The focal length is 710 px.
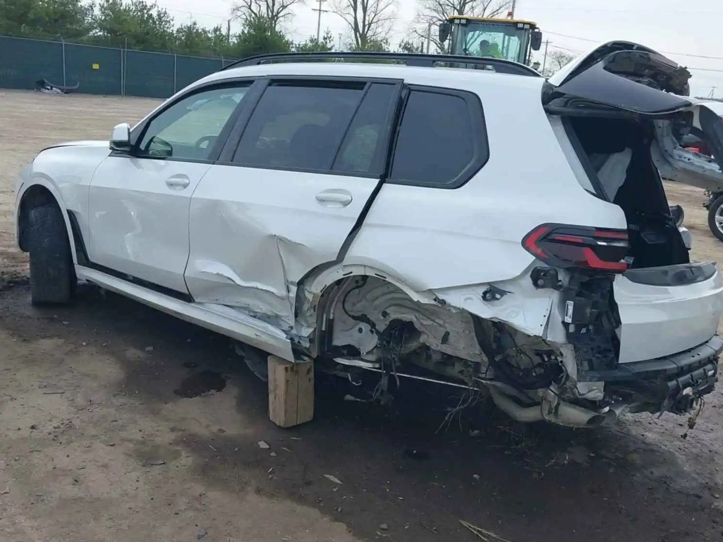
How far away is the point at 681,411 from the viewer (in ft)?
11.3

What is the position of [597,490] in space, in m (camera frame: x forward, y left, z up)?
(3.66, -1.21, -1.13)

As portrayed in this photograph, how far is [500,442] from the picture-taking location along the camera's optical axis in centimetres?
404

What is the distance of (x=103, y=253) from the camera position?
4941mm

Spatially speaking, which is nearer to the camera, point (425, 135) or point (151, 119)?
point (425, 135)

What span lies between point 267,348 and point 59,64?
36248 mm

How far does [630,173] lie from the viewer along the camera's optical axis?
153 inches

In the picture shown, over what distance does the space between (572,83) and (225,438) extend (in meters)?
2.53

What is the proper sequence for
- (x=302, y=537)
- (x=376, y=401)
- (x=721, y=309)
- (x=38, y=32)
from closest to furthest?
1. (x=302, y=537)
2. (x=721, y=309)
3. (x=376, y=401)
4. (x=38, y=32)

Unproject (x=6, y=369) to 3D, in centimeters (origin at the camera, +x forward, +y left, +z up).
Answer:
(447, 220, -61)

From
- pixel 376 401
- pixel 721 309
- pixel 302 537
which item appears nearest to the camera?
pixel 302 537

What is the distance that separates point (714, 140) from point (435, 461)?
2077mm

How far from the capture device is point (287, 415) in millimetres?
3980

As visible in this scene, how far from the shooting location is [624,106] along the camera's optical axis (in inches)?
114

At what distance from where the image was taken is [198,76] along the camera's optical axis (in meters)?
40.0

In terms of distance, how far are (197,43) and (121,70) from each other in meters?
6.95

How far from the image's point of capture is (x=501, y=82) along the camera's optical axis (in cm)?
337

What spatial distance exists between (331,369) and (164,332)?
70.2 inches

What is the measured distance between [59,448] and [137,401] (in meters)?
0.63

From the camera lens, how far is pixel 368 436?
403 cm

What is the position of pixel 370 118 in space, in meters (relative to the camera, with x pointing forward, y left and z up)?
(3.73, -0.05, 0.80)

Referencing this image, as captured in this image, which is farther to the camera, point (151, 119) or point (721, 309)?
point (151, 119)
